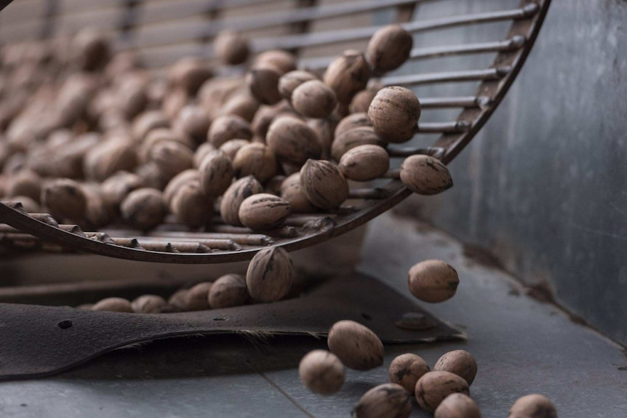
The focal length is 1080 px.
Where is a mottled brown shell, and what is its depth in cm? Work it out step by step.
Location: (292, 140)
Endpoints: (269, 127), (319, 155)
Span in the image = sqrt((319 - 269)**2 + (155 - 127)**2) = 57 px
Physical span ~ 3.9 cm
Depth = focal length * physical span / span in the image = 1080 * 3.9 / 57 = 73.9 cm
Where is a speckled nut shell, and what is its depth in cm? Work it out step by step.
Location: (356, 345)
Endpoints: (330, 328), (382, 363)
Span in the image = sqrt((382 - 330)**2 + (363 - 328)**2) = 63 px
Physical span ~ 3.5 cm
Depth = focal length * physical span / span in the image = 1080 * 3.5 / 63 = 60.0 cm
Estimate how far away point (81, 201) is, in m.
0.786
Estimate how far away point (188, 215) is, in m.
0.738
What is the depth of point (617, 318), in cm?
67.6
